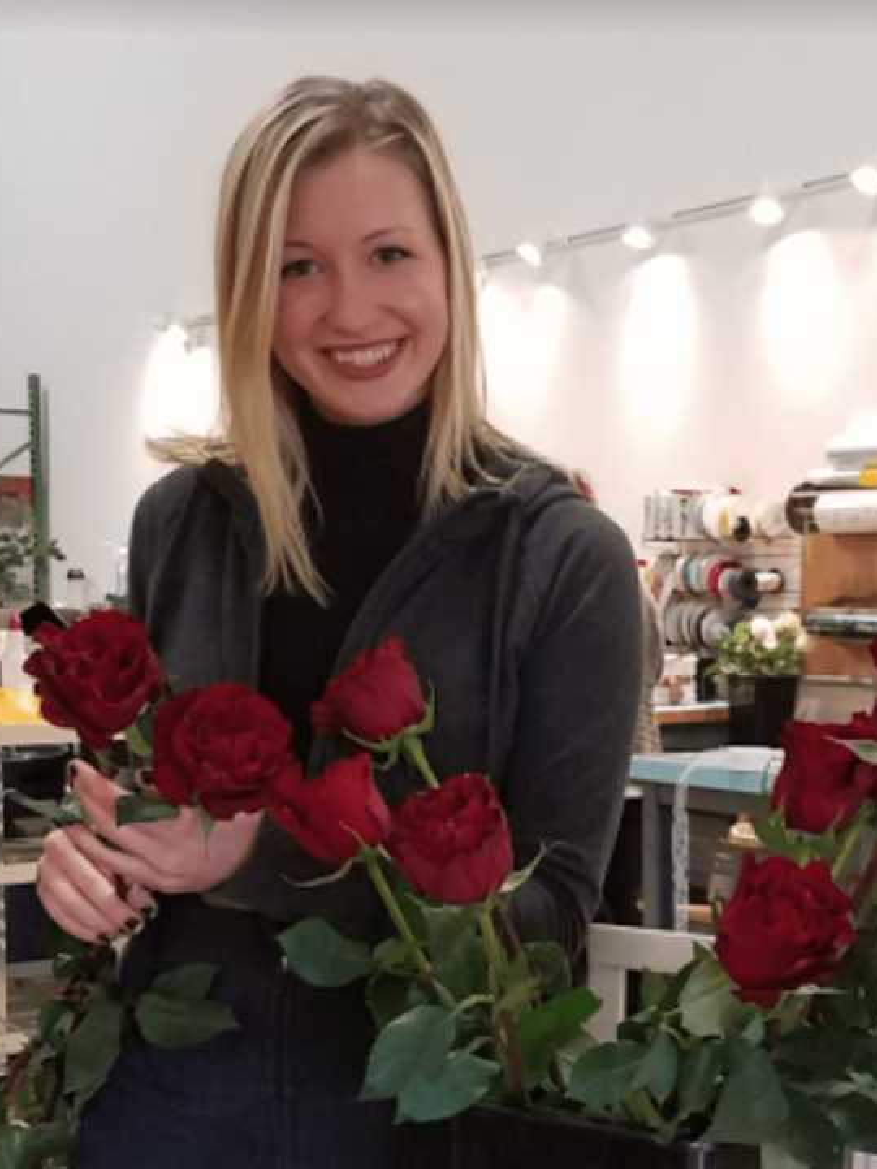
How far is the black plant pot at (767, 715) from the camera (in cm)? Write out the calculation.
Endpoints: (727, 701), (797, 701)
Actual size ~ 22.0 cm
Apparent size = 797 - 727 = 70 px
Focal length ~ 1810 px
Distance = focal length * actual size / apparent size = 1810 * 22.0 / 70 = 568.9 cm
